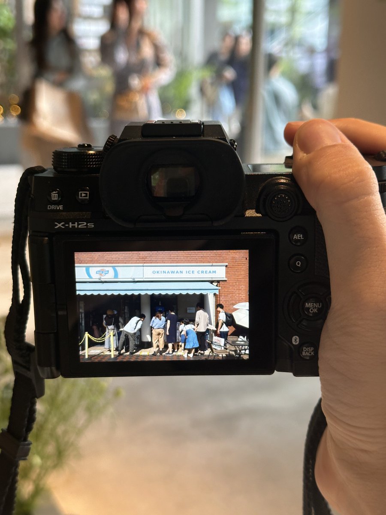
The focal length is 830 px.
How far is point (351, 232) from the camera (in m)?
0.275
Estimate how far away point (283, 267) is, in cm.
29.7
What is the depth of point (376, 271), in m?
0.271
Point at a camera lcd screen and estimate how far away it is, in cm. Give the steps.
Location: (171, 305)
Edges: (67, 310), (273, 302)
Apparent size = √((273 − 67)² + (310 − 302)²) = 206 px
True size ≈ 7.3 cm
Depth = focal length × true size / apparent size = 830 × 7.3 / 206 = 29.4 cm
